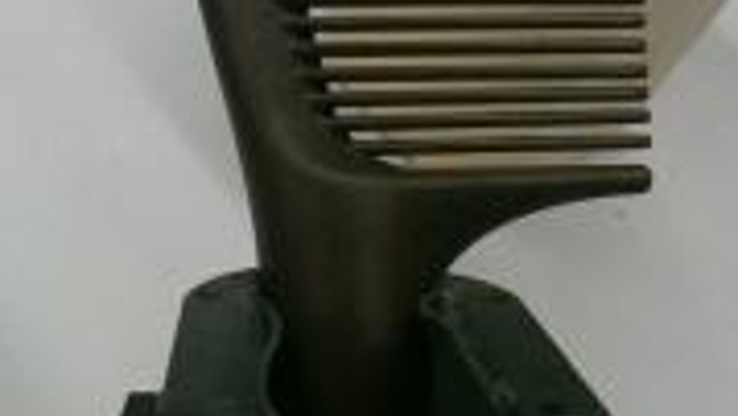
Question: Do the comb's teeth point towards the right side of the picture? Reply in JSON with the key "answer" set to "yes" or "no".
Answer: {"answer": "yes"}

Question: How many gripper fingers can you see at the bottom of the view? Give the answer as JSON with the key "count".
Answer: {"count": 2}

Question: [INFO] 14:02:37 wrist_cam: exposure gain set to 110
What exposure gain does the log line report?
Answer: The log line reports an exposure gain of 110.

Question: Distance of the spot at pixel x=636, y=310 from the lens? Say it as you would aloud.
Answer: Twenty-six centimetres

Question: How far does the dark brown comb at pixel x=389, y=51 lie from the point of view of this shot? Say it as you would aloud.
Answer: Eight centimetres

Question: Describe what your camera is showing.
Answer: A dark comb with long teeth stands between two dark green gripper fingers, against a plain whitish surface.

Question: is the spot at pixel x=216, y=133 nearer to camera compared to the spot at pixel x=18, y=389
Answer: No

